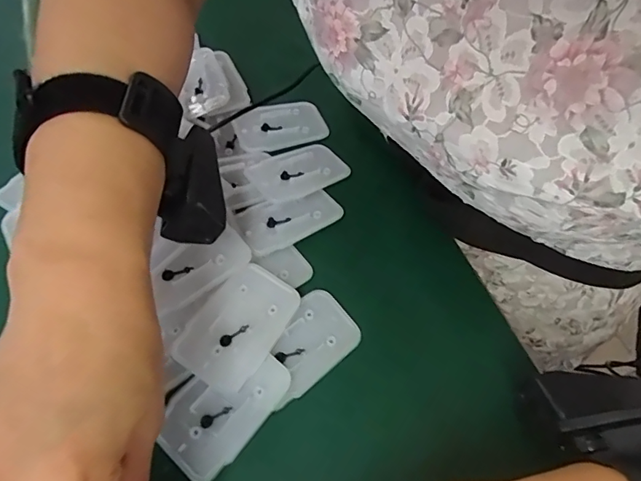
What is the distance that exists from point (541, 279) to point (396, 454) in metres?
0.18

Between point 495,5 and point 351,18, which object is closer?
point 495,5

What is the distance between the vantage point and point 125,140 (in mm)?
210

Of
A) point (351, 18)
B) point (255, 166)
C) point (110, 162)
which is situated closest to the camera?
point (110, 162)

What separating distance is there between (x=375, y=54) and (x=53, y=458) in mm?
207

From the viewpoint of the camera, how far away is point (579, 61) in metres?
0.16

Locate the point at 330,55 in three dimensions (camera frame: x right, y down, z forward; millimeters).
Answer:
(5, -97, 248)

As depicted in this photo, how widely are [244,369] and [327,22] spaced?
0.18 metres

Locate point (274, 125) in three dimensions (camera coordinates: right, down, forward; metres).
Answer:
(-0.035, -0.088, 0.365)

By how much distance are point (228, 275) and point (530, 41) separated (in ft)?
0.64

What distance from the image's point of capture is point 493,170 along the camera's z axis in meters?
0.20

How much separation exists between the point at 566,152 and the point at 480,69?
4.9 centimetres

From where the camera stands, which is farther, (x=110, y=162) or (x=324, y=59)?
(x=324, y=59)

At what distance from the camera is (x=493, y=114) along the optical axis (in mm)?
188

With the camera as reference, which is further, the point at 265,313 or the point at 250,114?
the point at 250,114

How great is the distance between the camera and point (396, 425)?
27.2cm

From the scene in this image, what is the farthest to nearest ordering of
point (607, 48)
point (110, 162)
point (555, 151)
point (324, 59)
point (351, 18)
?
point (324, 59) > point (351, 18) > point (110, 162) > point (555, 151) > point (607, 48)

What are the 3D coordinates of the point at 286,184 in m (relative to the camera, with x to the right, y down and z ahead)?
(-0.023, -0.039, 0.329)

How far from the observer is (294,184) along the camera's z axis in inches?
12.91

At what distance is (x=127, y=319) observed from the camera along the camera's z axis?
18.7cm

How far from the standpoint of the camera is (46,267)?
184 millimetres

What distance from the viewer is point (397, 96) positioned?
0.23 meters

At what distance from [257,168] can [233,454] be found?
0.19 meters
